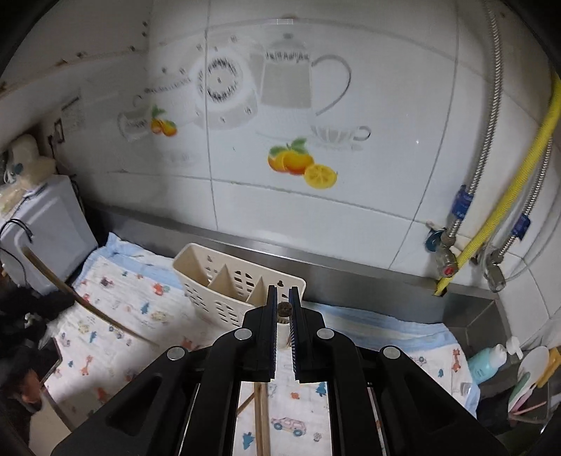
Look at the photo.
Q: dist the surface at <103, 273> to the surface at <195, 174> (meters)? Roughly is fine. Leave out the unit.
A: 0.39
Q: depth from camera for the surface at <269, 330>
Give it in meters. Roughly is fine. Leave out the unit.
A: 0.08
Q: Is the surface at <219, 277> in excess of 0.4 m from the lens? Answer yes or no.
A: No
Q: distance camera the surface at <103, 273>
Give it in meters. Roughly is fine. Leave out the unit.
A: 0.43
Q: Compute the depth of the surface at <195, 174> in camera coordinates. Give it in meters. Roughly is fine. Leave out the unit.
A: 0.34
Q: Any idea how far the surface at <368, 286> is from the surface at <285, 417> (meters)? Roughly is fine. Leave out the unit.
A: 0.27
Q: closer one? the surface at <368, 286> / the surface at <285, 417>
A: surface at <285, 417>
